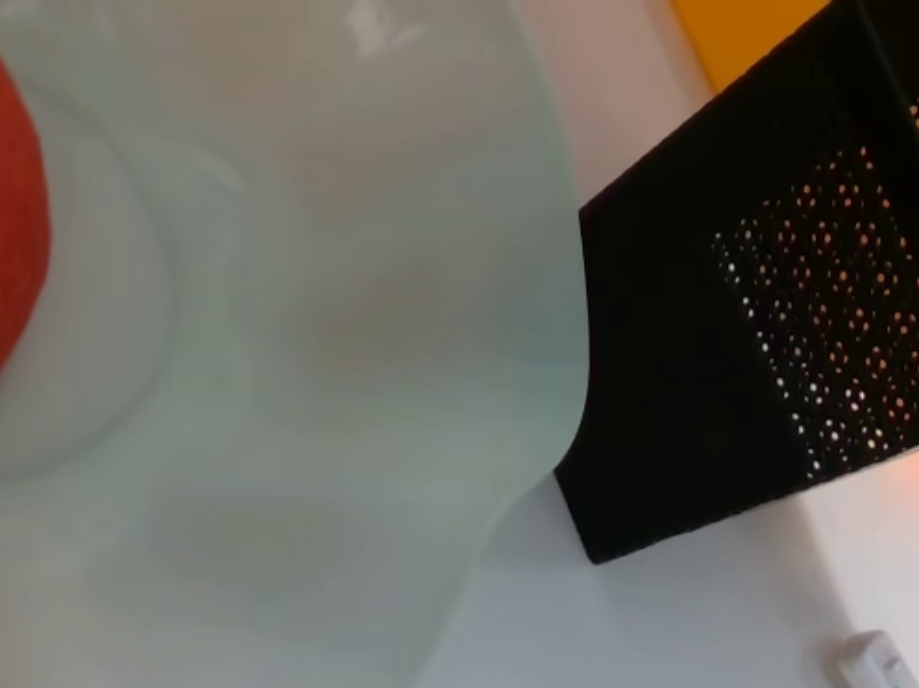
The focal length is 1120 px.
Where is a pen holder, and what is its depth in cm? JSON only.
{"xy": [770, 315], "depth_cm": 20.2}
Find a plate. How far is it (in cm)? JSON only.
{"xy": [326, 370], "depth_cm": 23.2}
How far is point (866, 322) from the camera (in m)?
0.187
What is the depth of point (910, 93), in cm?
23.6
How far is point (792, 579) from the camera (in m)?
0.284
